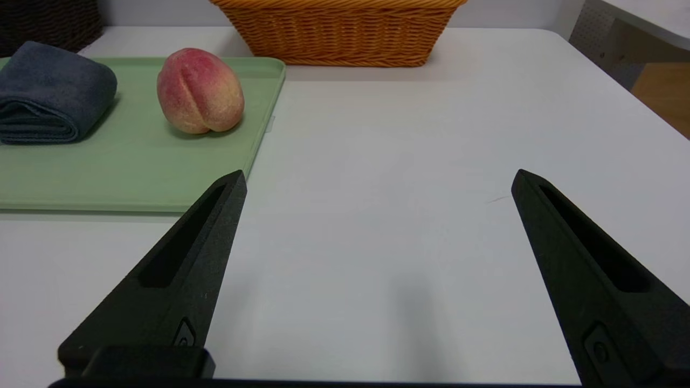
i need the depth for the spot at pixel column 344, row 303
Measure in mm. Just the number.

206

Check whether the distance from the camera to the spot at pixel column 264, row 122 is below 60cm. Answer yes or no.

yes

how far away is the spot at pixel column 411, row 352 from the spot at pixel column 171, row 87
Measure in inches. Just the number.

10.7

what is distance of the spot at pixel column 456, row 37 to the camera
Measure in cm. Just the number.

53.5

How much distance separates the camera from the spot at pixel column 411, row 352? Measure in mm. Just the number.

185

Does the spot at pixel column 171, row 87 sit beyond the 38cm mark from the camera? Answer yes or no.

no

